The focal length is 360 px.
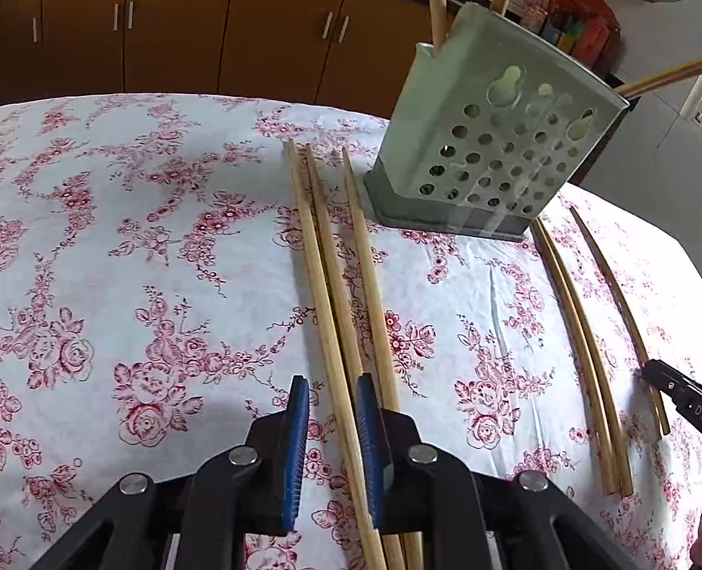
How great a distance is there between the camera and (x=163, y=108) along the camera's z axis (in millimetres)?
234

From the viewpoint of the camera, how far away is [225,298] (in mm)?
156

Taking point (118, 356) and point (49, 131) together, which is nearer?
point (118, 356)

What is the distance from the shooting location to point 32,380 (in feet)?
0.329

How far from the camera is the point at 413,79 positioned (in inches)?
6.97

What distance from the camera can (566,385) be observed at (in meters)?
0.183

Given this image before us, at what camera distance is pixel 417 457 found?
0.248 ft

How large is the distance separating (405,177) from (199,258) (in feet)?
0.395

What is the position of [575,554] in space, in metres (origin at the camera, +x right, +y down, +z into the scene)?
(0.045, 0.052, 0.045)

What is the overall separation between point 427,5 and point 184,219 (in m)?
1.290

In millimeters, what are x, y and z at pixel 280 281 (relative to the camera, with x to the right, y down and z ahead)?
(-33, -2, 170)

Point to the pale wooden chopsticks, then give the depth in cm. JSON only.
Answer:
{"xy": [325, 318], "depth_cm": 16.0}

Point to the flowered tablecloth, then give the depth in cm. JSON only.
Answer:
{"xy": [41, 265], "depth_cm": 13.1}

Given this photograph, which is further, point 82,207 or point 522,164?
point 522,164

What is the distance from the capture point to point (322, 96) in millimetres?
1234

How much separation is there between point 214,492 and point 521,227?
0.862 feet

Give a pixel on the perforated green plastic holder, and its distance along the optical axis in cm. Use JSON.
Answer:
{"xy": [492, 148], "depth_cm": 18.5}

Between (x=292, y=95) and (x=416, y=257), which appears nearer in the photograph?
(x=416, y=257)

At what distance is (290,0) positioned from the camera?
910mm

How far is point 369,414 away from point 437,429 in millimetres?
65
